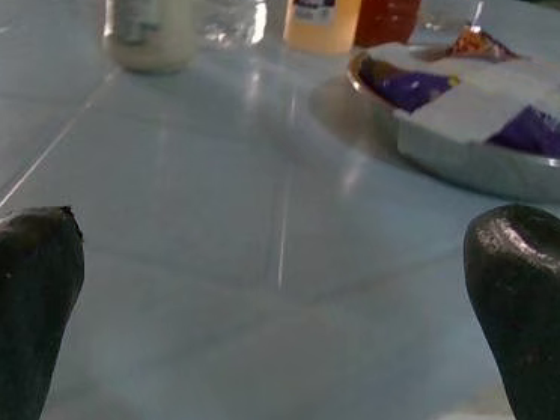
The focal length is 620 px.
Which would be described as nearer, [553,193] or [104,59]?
[553,193]

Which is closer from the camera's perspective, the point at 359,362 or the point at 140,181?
the point at 359,362

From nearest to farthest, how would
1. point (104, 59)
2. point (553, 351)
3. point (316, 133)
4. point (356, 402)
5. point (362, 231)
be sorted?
point (553, 351)
point (356, 402)
point (362, 231)
point (316, 133)
point (104, 59)

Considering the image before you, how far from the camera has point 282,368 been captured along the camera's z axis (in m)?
0.182

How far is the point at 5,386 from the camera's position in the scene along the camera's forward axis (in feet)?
0.227

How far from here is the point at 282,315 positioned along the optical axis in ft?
0.662

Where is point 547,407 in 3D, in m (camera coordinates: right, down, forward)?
(0.034, 0.025, 0.081)

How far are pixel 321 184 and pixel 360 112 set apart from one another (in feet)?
0.331

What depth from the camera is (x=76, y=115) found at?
0.322 m

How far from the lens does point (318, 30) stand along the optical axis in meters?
0.453

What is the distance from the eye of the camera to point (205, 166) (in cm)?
28.8

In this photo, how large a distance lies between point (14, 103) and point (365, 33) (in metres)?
0.273

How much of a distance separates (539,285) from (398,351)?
0.120m

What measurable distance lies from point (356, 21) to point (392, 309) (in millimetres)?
311

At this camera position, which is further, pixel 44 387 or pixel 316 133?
pixel 316 133

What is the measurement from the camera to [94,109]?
33.0 cm

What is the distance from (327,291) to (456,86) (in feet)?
0.526

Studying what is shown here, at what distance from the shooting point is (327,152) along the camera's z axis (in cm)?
31.4

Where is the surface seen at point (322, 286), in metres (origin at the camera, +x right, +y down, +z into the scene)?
(0.015, 0.027, 0.217)

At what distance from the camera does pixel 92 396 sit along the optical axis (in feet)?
0.533

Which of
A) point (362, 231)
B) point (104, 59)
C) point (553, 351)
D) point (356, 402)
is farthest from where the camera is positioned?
point (104, 59)

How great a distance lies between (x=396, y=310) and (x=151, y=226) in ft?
0.317

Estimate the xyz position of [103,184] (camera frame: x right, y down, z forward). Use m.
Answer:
(-0.077, -0.011, 0.261)
